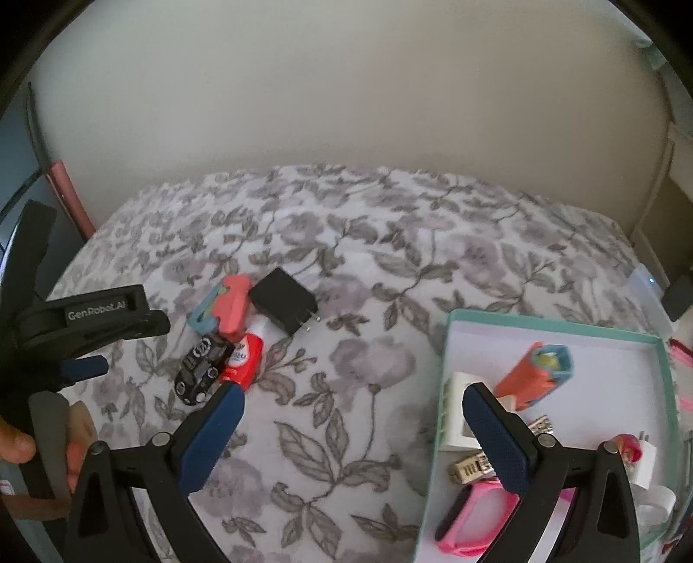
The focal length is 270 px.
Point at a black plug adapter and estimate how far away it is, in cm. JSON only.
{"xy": [277, 296], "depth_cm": 22.0}
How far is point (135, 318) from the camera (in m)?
0.106
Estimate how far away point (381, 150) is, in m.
0.402
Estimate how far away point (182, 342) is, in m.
0.231
